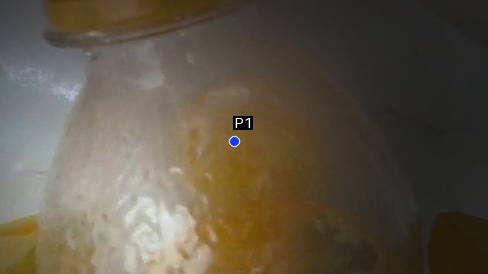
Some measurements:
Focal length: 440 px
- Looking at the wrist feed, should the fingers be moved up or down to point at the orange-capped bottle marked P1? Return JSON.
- {"estimate": "up"}
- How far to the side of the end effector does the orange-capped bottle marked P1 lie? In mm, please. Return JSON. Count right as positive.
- {"right_mm": -4}
